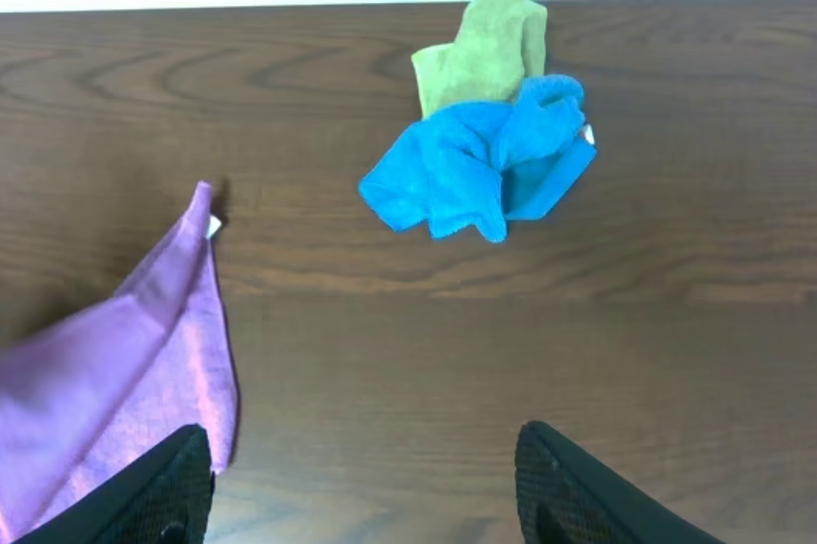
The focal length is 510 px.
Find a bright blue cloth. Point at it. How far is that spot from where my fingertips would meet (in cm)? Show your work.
Where the fingertips would meet: at (355, 461), depth ≈ 9.5 cm
Bright blue cloth: at (479, 168), depth ≈ 42.8 cm
Ahead = object depth - fingertip depth = 42.8 - 9.5 = 33.3 cm
Right of the fingertips ≈ 10.5 cm
Down from the fingertips ≈ -12.7 cm
Straight-line distance = sqrt(ahead^2 + right^2 + down^2) = sqrt(33.3^2 + 10.5^2 + (-12.7)^2) = 37.2 cm
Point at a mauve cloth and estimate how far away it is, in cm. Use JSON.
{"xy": [121, 374], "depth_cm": 44.6}
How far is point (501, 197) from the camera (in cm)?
45.3
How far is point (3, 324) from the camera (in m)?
0.471
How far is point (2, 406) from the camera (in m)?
0.443
